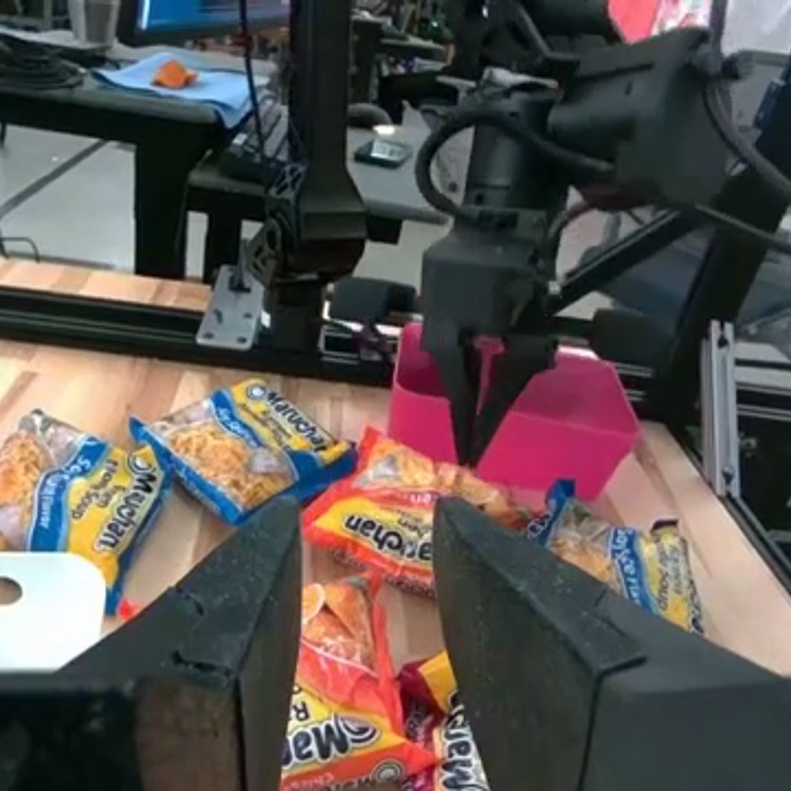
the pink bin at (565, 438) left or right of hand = right
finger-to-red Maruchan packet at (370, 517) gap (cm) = 33.6
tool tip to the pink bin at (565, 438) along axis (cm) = 37.1
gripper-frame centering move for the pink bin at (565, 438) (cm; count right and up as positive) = 17.4, -14.1
